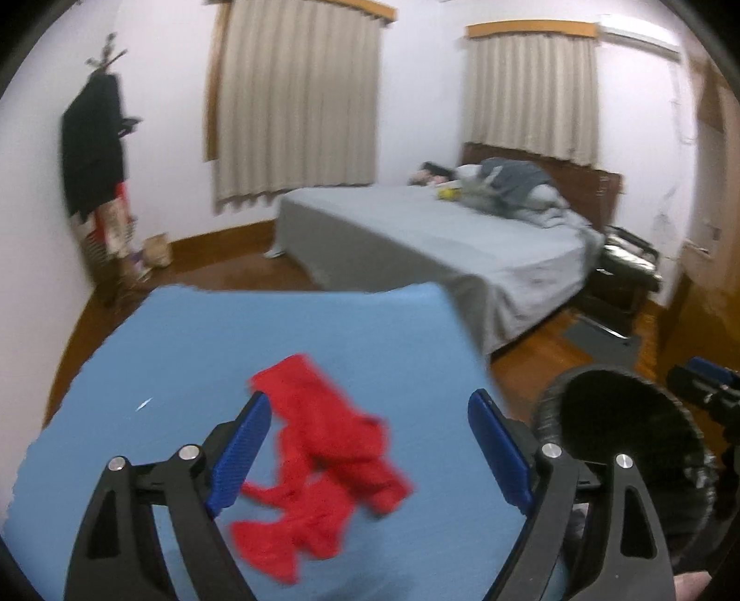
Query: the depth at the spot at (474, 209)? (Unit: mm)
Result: approx. 1737 millimeters
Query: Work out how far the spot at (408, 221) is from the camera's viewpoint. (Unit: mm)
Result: approx. 1194 millimeters
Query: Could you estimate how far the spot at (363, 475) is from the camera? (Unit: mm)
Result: approx. 181 millimeters
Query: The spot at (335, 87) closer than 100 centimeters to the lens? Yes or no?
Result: no
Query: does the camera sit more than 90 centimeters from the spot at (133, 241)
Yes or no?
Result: yes
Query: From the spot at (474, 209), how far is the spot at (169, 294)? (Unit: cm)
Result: approx. 177.6 centimeters
